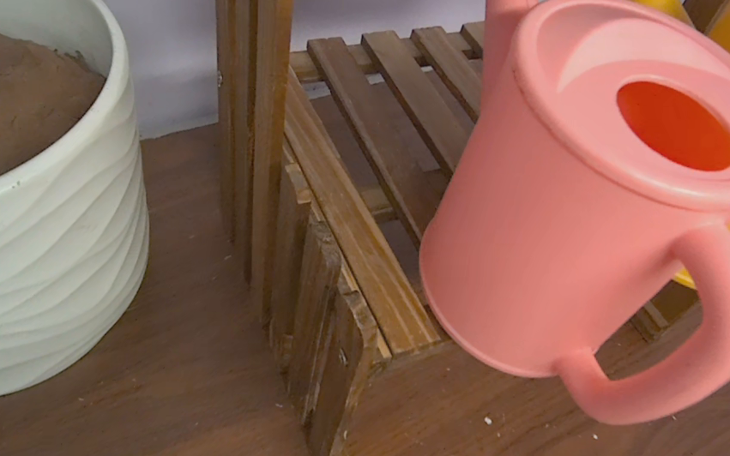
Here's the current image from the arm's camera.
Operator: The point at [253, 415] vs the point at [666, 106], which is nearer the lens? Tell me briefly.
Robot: The point at [666, 106] is nearer.
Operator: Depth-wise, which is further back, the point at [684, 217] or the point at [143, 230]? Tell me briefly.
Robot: The point at [143, 230] is further.
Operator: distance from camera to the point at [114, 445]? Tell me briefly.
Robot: I'd say 36.3 centimeters.
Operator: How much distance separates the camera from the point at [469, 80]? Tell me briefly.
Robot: Around 37.5 centimeters.
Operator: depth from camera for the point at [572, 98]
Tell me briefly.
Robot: The point at [572, 98] sits about 19.0 centimeters away.
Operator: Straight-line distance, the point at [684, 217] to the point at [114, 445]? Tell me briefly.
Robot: ~33.9 centimeters
